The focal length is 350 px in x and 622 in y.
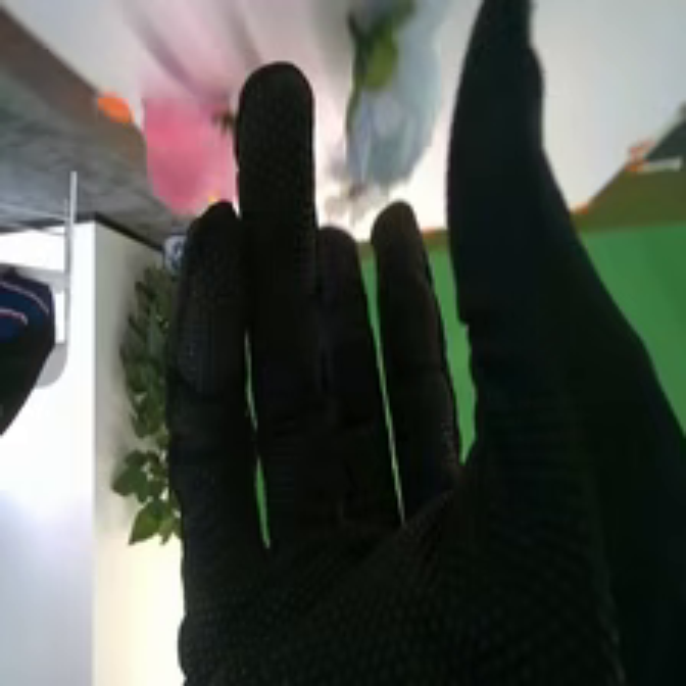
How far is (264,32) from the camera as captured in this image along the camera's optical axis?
14.0cm

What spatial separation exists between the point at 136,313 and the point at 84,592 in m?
1.172

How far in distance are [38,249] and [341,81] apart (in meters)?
3.055

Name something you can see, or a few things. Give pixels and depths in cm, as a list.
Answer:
- pale bluish flower (396, 124): 13.6 cm
- blurred pink flower (185, 151): 15.6 cm

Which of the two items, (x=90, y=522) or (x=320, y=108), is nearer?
(x=320, y=108)

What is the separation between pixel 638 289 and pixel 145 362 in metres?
2.984

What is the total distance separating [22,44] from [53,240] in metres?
2.941

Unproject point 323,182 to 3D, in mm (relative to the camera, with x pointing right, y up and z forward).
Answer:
(-16, 63, 244)

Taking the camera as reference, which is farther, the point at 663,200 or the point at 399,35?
the point at 663,200

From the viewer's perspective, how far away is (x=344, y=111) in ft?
0.598

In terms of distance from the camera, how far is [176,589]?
9.760 ft

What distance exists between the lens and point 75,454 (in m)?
2.390

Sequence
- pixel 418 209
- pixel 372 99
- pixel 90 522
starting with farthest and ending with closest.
pixel 90 522 > pixel 418 209 > pixel 372 99

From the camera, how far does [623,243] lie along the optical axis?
375 mm

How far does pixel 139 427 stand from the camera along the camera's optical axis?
266.2 cm

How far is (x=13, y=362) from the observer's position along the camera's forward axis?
1.840 m

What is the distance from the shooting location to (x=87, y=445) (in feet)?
7.855

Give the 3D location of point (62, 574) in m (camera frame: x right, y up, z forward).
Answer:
(-1.939, -0.898, 2.346)
